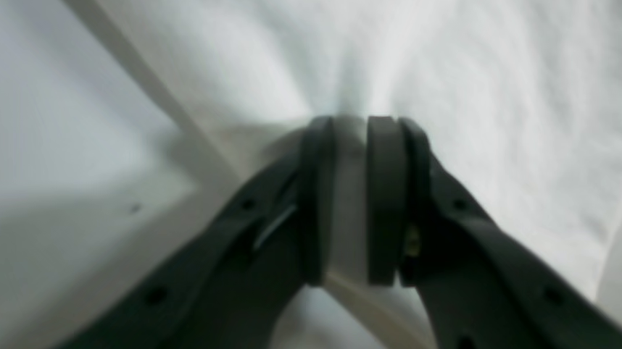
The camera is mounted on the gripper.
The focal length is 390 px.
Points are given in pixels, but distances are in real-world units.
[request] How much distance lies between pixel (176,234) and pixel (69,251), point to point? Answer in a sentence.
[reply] The real-world distance between pixel (176,234) and pixel (69,251) is approximately 0.9 inches.
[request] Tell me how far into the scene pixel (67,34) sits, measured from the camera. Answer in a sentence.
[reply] Along the camera's viewing axis, pixel (67,34) is 4.0 inches out.
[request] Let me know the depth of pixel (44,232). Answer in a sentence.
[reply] The distance from the camera to pixel (44,232) is 3.9 inches.
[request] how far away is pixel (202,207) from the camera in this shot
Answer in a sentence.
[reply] From the look of it, pixel (202,207) is 4.3 inches from the camera.
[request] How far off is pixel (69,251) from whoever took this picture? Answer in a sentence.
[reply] The camera is separated from pixel (69,251) by 3.9 inches.
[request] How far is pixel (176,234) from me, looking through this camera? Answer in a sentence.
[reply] The distance from the camera to pixel (176,234) is 4.2 inches.
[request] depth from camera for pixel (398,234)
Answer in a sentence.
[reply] Pixel (398,234) lies at roughly 3.6 inches from the camera.
